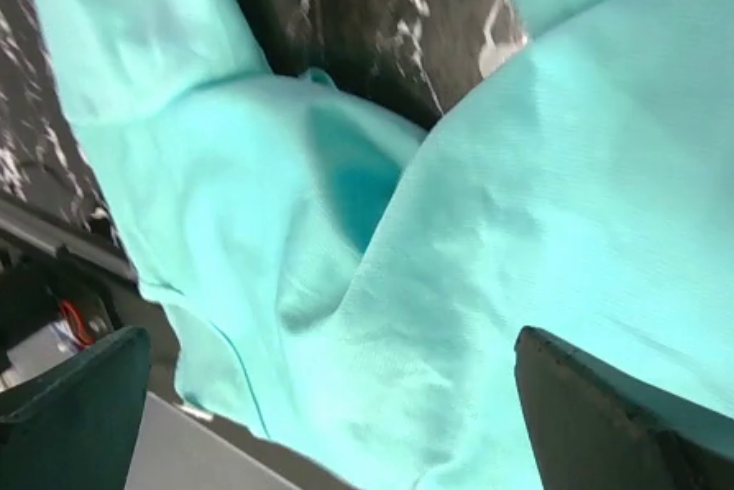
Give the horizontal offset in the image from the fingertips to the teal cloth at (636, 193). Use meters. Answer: 0.087 m to the right.
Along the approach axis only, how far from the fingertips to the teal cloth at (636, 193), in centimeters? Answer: 4.9 cm.
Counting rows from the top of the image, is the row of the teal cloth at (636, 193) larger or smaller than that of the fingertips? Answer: Smaller.
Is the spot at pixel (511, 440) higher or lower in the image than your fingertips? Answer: Lower.
